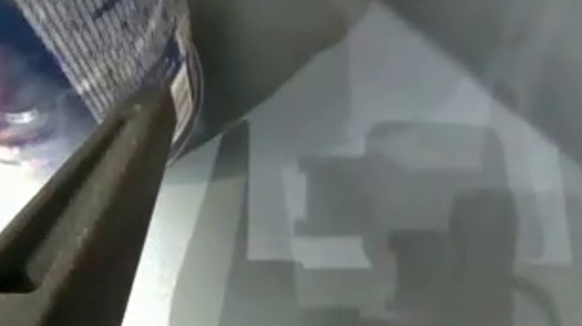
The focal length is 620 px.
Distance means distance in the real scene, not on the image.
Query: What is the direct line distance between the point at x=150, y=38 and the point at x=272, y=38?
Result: 8.9 centimeters
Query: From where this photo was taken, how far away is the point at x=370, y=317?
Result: 18.8 centimeters
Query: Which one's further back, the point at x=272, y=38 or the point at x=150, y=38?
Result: the point at x=272, y=38
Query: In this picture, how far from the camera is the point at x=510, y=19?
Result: 22.7 centimeters
